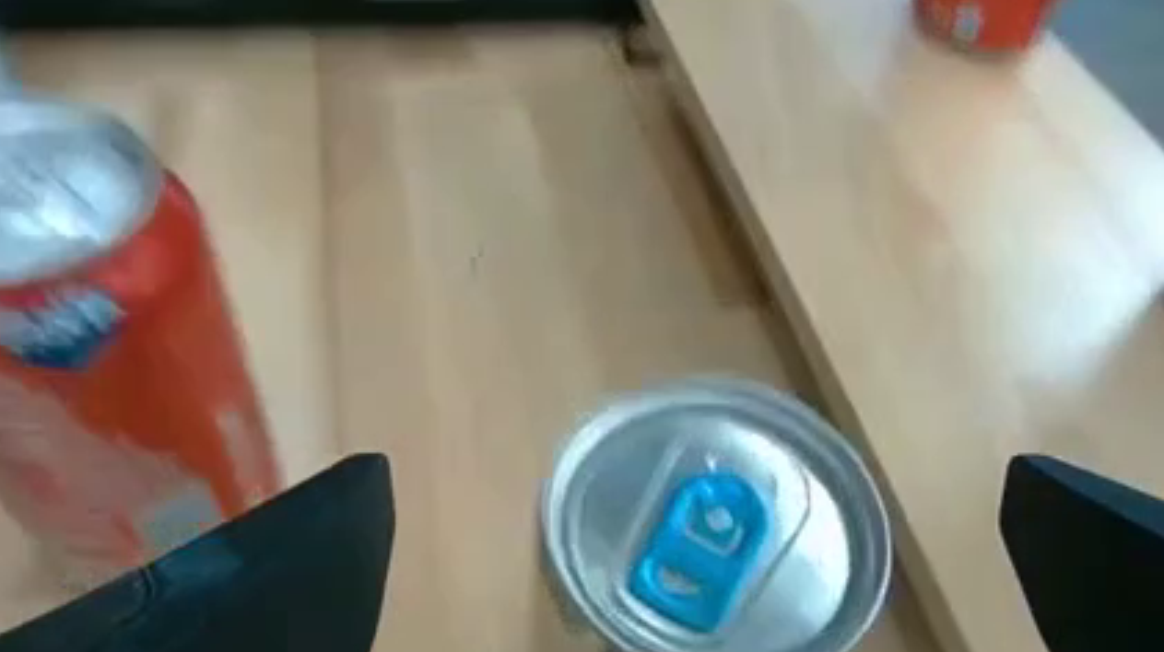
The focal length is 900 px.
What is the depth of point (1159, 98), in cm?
212.9
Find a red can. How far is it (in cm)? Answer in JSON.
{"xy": [42, 302], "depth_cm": 16.5}
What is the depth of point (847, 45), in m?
0.401
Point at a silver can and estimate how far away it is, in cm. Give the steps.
Pixel: (717, 545)
Opposite edges: (541, 607), (863, 633)
Size in the image = sqrt((863 - 541)^2 + (633 - 607)^2) = 323 px
Physical size ≈ 4.7 cm
Depth = focal length * physical size / size in the image = 900 * 4.7 / 323 = 13.1 cm
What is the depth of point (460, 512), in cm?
27.6
